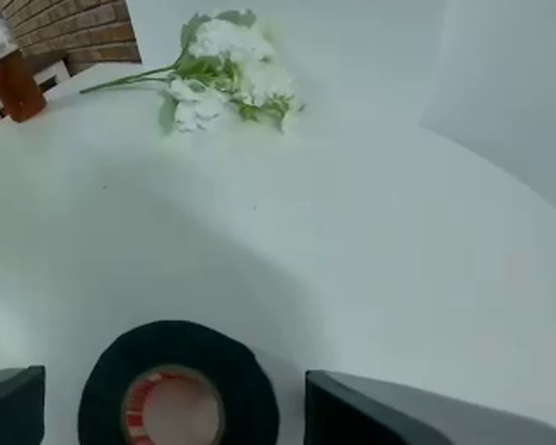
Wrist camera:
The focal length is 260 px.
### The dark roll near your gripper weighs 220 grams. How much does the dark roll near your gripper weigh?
220 grams

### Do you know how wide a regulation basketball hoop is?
A regulation basketball hoop is about 46 centimetres (18 inches) across on the inside.

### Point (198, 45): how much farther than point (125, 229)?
Approximately 0.060 m.

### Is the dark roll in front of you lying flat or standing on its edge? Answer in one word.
Flat

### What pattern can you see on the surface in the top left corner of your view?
A brick pattern

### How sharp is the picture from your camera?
The picture is soft and slightly blurry, without much fine detail.

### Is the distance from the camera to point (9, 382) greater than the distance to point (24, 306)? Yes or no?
no

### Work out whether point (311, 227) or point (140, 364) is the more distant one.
Farther: point (311, 227)

